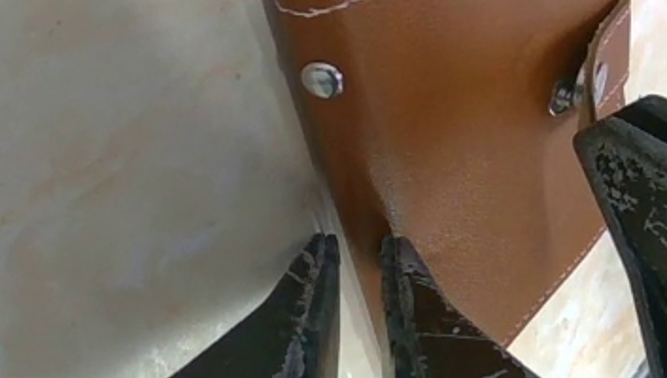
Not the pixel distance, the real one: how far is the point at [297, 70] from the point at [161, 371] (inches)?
2.3 in
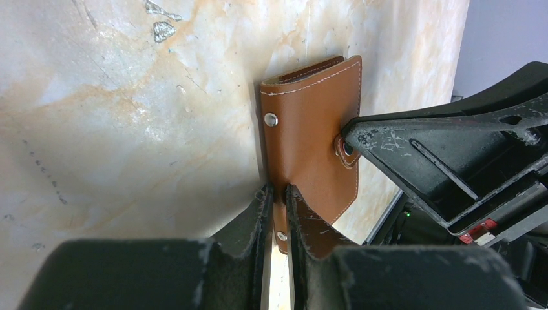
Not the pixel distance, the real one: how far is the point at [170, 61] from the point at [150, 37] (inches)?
0.4 in
